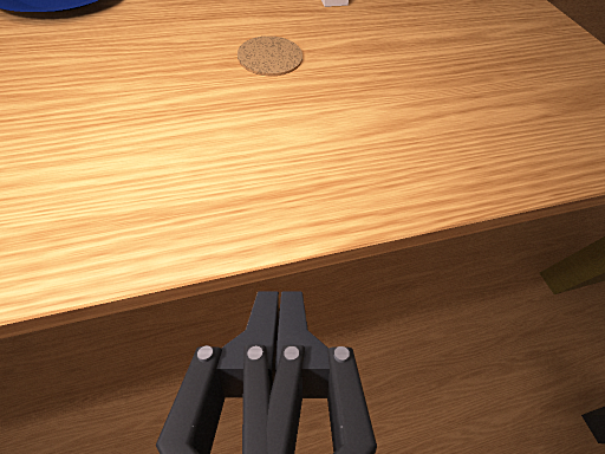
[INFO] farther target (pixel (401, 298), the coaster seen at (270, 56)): Pixel (401, 298)
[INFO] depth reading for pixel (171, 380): 91.6 centimetres
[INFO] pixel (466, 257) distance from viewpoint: 118.2 centimetres
